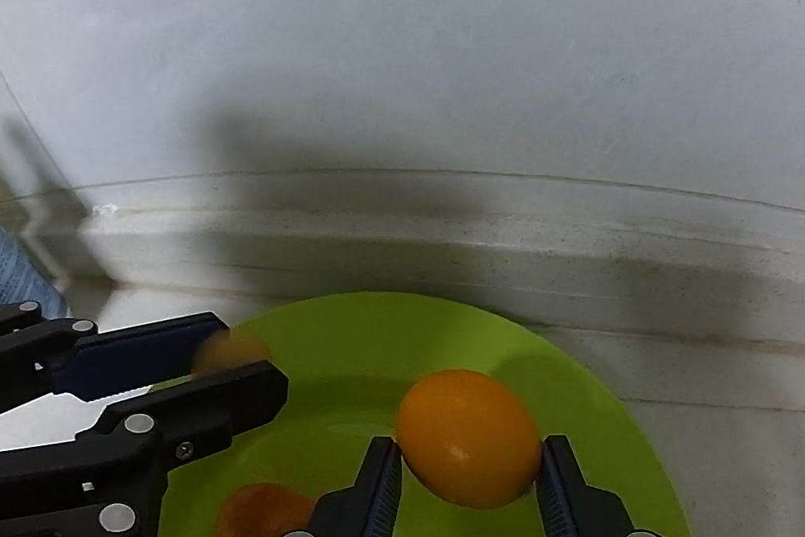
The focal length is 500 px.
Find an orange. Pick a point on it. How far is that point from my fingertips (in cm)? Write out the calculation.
Where the fingertips would meet: pixel (471, 451), depth: about 12.9 cm
Orange: pixel (471, 444), depth: about 10.6 cm
Forward = object depth - fingertip depth = 10.6 - 12.9 = -2.3 cm
Right of the fingertips: about 0.0 cm
Down from the fingertips: about -0.8 cm
Total distance = sqrt(forward^2 + right^2 + down^2) = sqrt((-2.3)^2 + 0.0^2 + (-0.8)^2) = 2.4 cm
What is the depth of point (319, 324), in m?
0.18
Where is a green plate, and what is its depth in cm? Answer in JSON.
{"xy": [351, 353], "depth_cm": 17.9}
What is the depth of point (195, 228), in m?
0.19
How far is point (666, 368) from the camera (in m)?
0.18
